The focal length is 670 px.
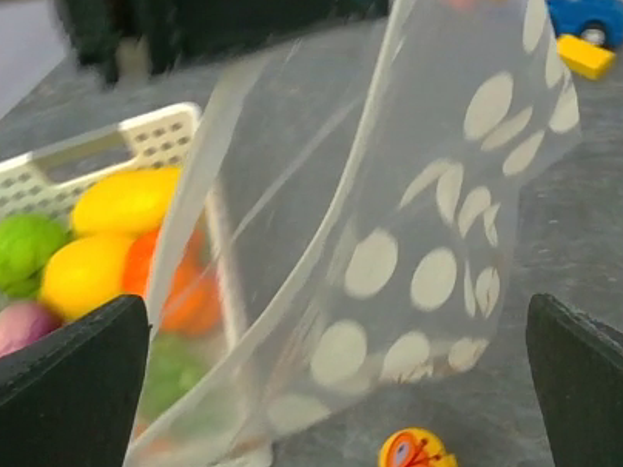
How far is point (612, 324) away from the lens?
432 mm

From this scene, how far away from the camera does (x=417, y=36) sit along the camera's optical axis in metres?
0.212

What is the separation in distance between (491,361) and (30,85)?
23.88 inches

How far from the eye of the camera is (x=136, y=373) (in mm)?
143

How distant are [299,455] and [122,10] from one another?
1.088 ft

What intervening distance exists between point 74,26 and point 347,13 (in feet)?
0.289

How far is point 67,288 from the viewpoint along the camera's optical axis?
1.603 ft

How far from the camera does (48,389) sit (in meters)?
0.101

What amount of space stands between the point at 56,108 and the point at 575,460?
0.707 metres

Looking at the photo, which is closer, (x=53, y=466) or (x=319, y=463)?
(x=53, y=466)

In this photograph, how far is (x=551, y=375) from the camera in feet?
0.430

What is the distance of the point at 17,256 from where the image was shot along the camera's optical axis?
51.5 centimetres

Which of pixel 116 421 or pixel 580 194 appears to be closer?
pixel 116 421

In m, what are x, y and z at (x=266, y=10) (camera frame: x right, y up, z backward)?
(-0.013, 0.065, -0.194)

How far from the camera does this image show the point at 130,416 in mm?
138

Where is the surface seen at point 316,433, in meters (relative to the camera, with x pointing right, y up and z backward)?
(0.004, -0.132, -0.439)

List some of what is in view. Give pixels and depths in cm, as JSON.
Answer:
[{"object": "white lattice basket", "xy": [0, 193], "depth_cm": 56.1}]

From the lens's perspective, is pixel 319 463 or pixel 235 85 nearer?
pixel 235 85
